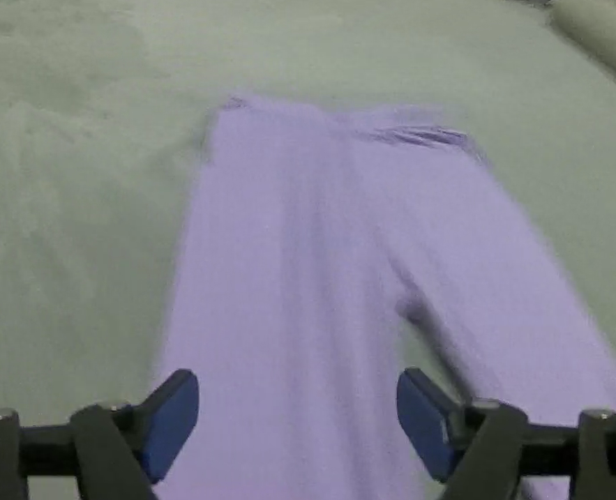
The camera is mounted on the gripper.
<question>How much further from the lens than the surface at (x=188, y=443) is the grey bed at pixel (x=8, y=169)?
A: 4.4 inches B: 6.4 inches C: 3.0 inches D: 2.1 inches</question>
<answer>A: 4.4 inches</answer>
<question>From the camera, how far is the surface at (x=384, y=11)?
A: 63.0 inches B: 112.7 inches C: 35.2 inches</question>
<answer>C: 35.2 inches</answer>
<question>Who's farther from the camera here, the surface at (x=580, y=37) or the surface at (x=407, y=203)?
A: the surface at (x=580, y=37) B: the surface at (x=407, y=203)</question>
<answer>A: the surface at (x=580, y=37)</answer>
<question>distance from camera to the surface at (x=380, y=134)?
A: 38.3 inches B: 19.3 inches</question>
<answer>B: 19.3 inches</answer>
